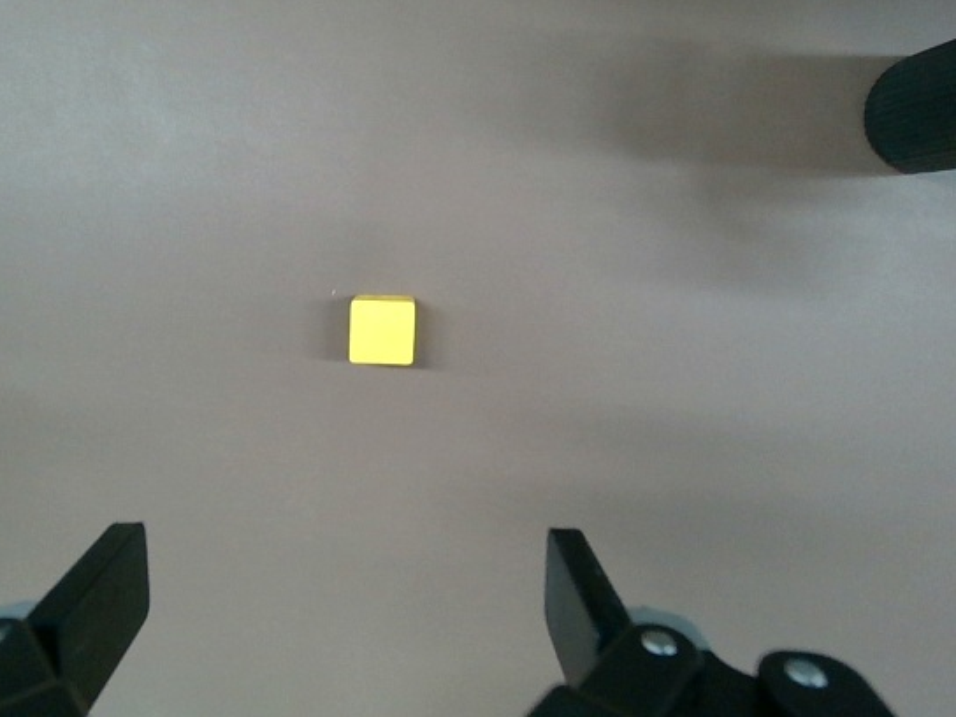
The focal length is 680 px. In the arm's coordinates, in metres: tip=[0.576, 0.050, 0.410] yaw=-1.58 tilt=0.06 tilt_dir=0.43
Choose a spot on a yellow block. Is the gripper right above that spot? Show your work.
Yellow block: at (383, 320)
Spot straight below the gripper: (392, 347)
Gap right in the picture ≈ -0.007 m
Gap up in the picture ≈ 0.021 m
Picture right, in the arm's axes = (cos(yaw), sin(yaw)) = (cos(-1.58), sin(-1.58)) = (-0.009, -1.000)
Picture up, in the arm's axes = (-sin(yaw), cos(yaw)) = (1.000, -0.009)
Move = gap right × picture right + gap up × picture up = -0.007 × (-0.009, -1.000) + 0.021 × (1.000, -0.009) = (0.021, 0.007) m
Target = tip + move = (0.576, 0.050) + (0.021, 0.007) = (0.597, 0.057) m
Length of the move = √(0.021² + 0.007²) = 0.022 m
Lined up (within 0.02 m)? 0.022 ≥ 0.02, so no
